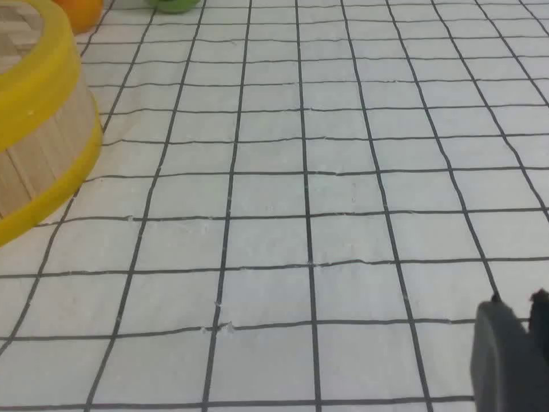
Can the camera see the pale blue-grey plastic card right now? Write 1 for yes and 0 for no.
0

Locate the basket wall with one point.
14,166

